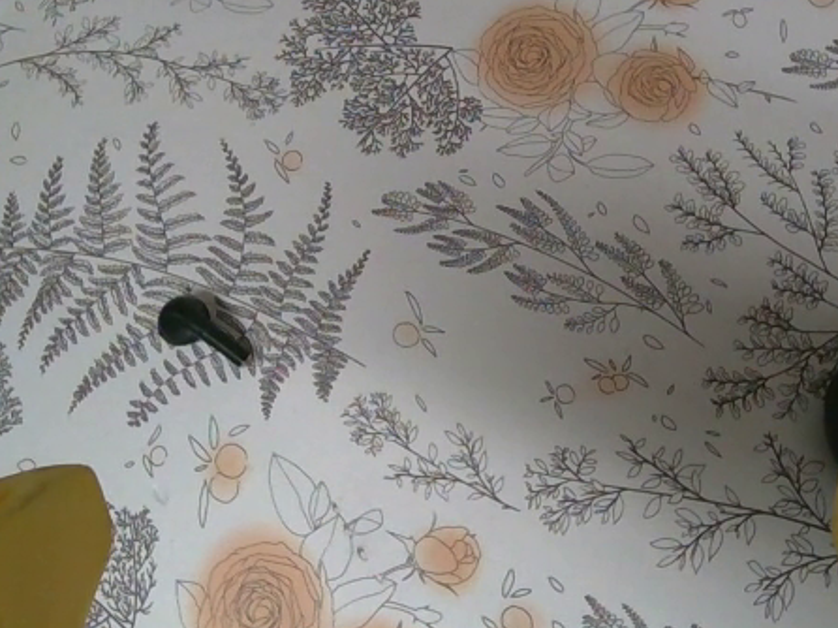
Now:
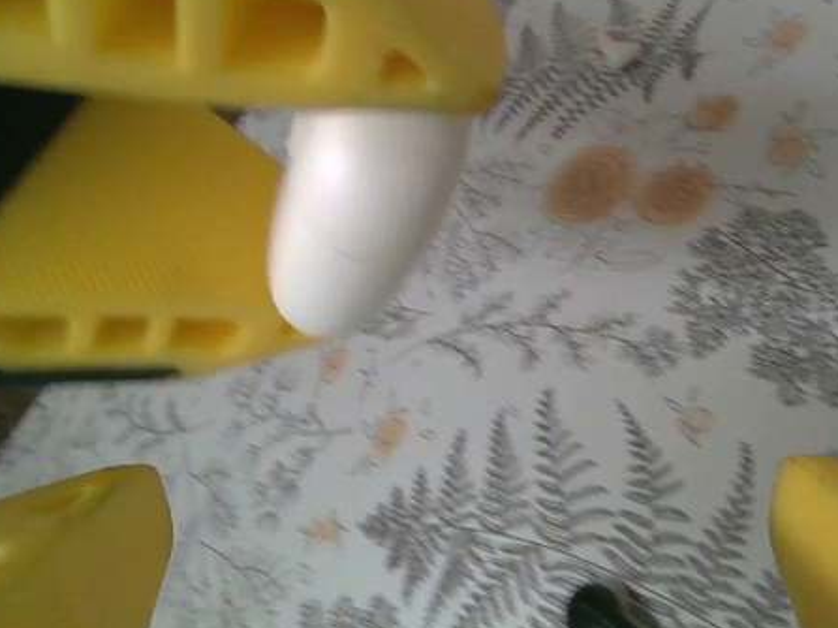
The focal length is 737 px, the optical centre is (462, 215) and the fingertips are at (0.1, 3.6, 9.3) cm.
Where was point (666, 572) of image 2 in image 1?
[250, 285]
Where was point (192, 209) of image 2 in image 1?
out of view
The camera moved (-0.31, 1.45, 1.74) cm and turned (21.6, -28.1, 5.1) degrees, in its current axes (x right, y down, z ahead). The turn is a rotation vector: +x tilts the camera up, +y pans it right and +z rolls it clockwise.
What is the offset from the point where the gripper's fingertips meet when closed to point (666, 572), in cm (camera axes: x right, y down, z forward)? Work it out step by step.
Match in image 1: (250, 285)
Lens distortion: small, but there's too little parallax to triangulate reliably
Depth ~ 20.4 cm
Right of the camera = (x - centre x) * depth / focal length = (666 - 462) * 20.4 / 737 = 5.6 cm
Down from the camera = (y - centre y) * depth / focal length = (572 - 215) * 20.4 / 737 = 9.9 cm
Offset = (right, down, depth) - fingertips = (5.6, 9.9, 20.4) - (0.1, 3.6, 9.3) = (5.5, 6.3, 11.1) cm
Between the fingers? no
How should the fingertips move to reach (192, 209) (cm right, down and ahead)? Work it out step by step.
Match in image 1: out of view, so can't triangulate
Depth ~ 11.5 cm
Right of the camera = (x - centre x) * depth / focal length = (192 - 462) * 11.5 / 737 = -4.2 cm
Down from the camera = (y - centre y) * depth / focal length = (209 - 215) * 11.5 / 737 = -0.1 cm
Offset = (right, down, depth) - fingertips = (-4.2, -0.1, 11.5) - (0.1, 3.6, 9.3) = (-4.3, -3.7, 2.2) cm
Between the fingers? no
